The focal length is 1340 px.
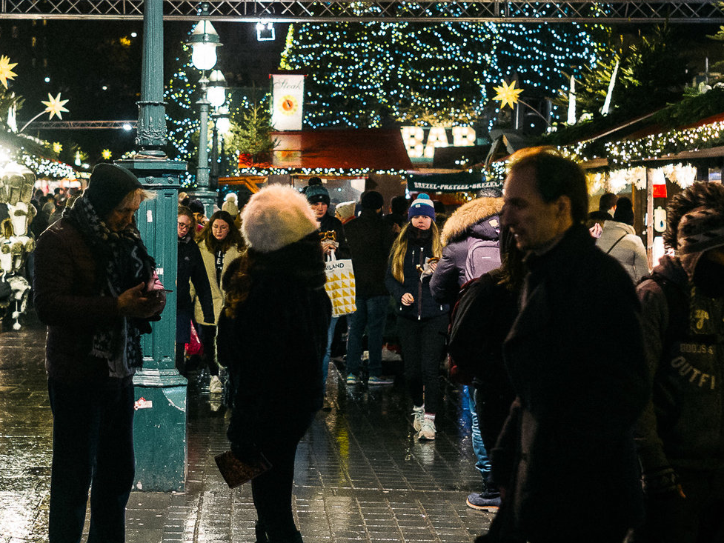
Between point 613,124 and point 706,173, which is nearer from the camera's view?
point 706,173

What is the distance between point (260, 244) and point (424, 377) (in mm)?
5992

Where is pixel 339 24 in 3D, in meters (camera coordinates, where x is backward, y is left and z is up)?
(-36.96, 0.61, 6.88)

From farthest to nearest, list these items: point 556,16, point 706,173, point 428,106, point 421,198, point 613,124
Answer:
point 428,106
point 556,16
point 613,124
point 706,173
point 421,198

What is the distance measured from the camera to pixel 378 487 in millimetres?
9015

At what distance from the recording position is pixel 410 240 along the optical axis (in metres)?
12.6

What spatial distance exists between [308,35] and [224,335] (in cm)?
4313

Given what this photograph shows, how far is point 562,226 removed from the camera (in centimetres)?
392

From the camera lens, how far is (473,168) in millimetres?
33198

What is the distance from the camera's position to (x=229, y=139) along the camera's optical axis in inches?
2827

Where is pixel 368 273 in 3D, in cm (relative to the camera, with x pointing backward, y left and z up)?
(-1417, -6, -2)

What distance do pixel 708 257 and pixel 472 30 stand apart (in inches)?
1877

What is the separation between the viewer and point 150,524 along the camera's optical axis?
25.5 ft

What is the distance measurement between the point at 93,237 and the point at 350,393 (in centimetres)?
819

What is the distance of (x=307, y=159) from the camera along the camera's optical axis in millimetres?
33826

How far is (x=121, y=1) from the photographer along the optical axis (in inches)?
1496

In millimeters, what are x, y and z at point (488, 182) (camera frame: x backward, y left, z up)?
(-30248, -2812, 2003)

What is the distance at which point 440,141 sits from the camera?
42955mm

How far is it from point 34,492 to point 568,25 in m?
39.9

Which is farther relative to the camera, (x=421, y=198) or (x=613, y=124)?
(x=613, y=124)

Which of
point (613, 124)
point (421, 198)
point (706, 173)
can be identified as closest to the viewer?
point (421, 198)

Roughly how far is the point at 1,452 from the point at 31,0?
3070 centimetres
